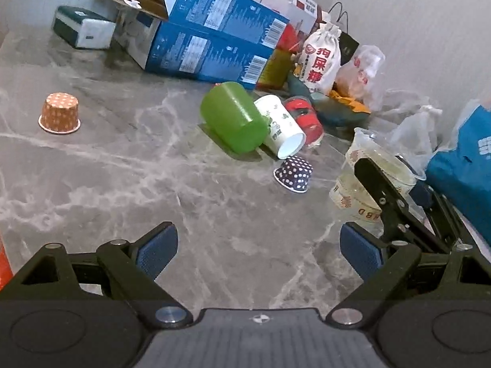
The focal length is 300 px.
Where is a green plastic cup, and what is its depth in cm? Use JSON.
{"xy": [228, 110], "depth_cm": 38.2}
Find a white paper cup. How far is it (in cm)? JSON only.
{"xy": [285, 139], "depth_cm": 41.4}
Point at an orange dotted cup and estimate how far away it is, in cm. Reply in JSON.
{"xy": [59, 119], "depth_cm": 25.0}
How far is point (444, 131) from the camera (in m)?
0.83
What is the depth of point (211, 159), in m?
0.35
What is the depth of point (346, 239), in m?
0.13
